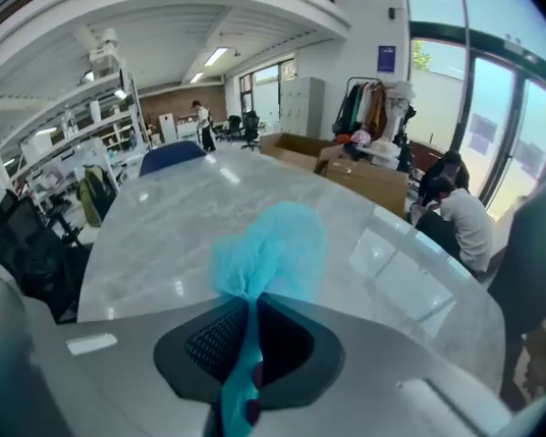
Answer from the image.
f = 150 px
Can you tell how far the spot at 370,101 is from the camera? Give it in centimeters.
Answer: 161.5 cm or so.
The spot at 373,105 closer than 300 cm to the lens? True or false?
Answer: True
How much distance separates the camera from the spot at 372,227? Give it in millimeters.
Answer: Its depth is about 293 mm.
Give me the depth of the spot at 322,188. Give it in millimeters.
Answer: Its depth is about 413 mm.
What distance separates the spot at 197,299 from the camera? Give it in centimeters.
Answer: About 17.9 cm.
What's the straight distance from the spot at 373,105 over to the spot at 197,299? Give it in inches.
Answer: Best guess: 102.3 in.
